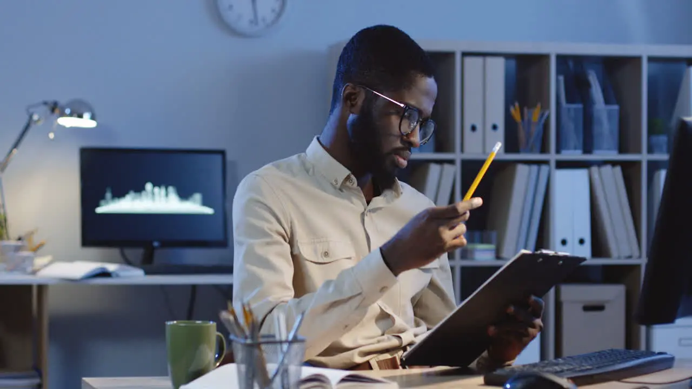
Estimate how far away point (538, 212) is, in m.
2.939
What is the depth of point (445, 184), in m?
2.916
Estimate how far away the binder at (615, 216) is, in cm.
298.4
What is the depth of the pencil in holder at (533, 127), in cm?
298.0
